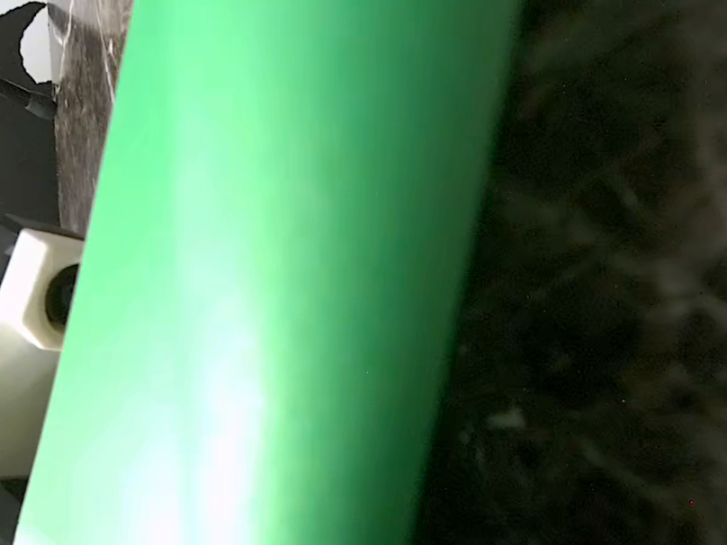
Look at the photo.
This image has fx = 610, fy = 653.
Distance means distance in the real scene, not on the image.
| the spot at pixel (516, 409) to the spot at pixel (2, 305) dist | 5.5 inches |
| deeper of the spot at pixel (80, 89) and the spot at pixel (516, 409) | The spot at pixel (80, 89) |
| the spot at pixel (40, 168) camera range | 23.1 inches |
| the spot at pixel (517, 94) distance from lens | 2.7 inches |
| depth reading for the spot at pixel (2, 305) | 5.9 inches |
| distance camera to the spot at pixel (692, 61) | 2.1 inches |
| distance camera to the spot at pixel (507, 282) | 2.8 inches |
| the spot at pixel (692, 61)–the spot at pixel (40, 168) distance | 25.6 inches |
